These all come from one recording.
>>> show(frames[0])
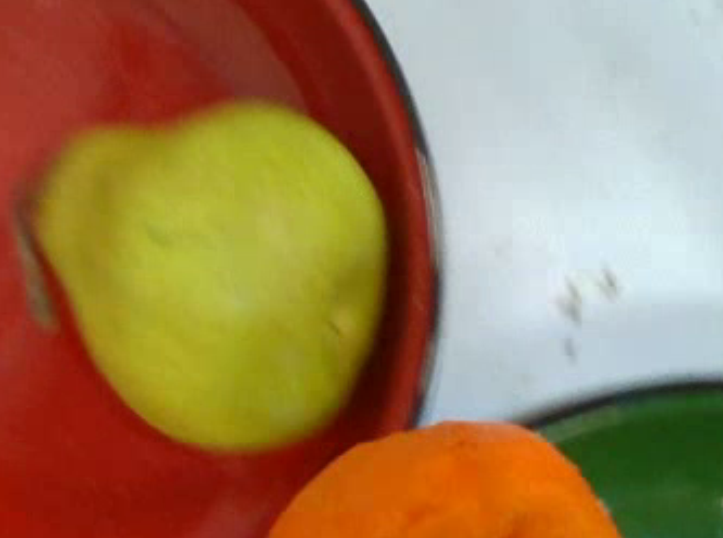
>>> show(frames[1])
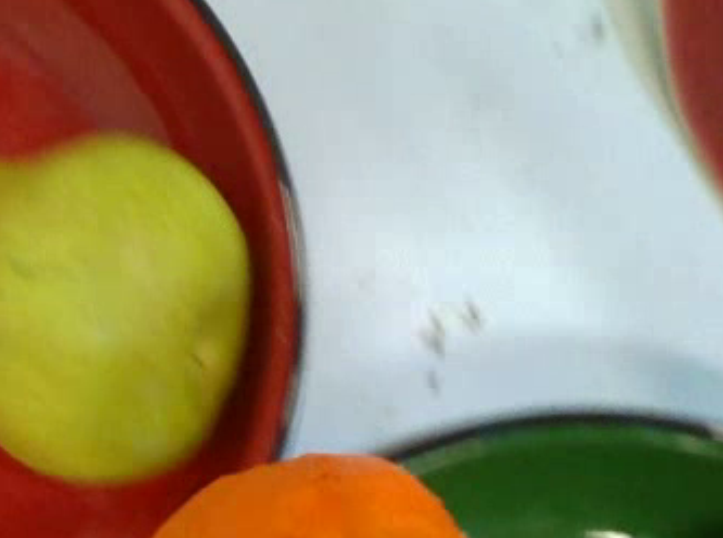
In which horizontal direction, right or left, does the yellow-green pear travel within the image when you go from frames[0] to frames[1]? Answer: Left.
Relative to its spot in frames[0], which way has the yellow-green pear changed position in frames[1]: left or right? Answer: Left.
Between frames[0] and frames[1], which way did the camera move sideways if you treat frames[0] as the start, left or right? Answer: Right.
